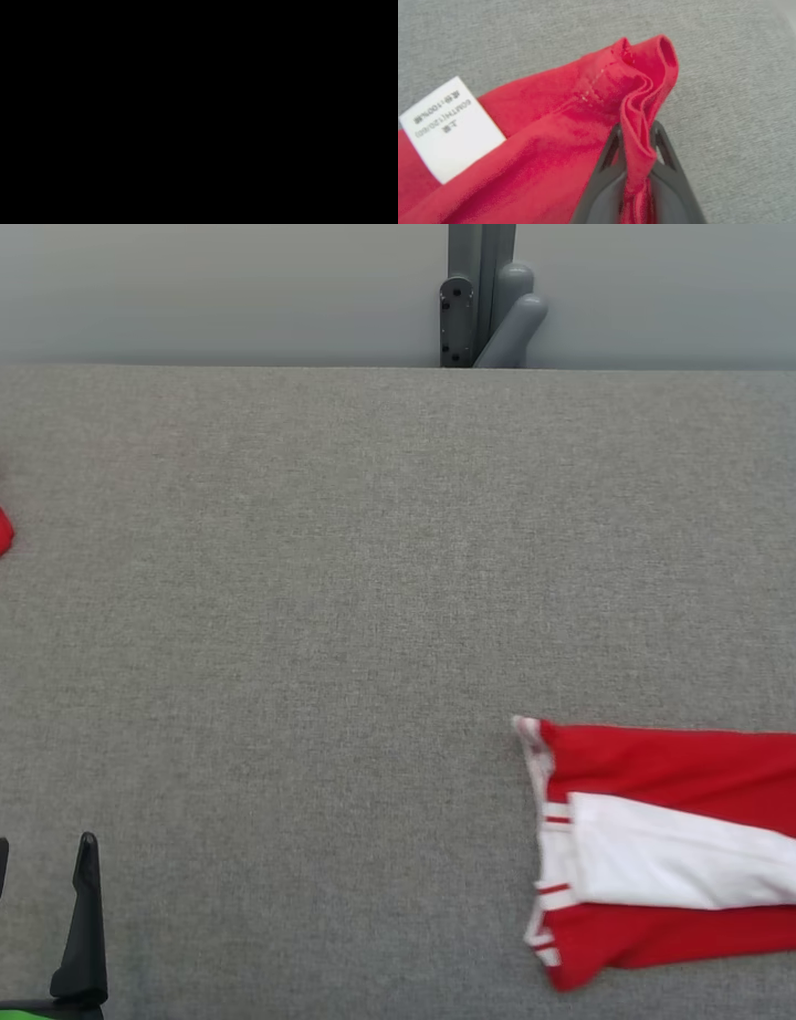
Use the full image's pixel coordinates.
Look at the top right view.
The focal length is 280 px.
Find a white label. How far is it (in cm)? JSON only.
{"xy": [452, 128], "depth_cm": 15.2}
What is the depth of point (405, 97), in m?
0.159
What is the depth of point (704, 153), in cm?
16.0
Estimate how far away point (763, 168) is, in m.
0.160
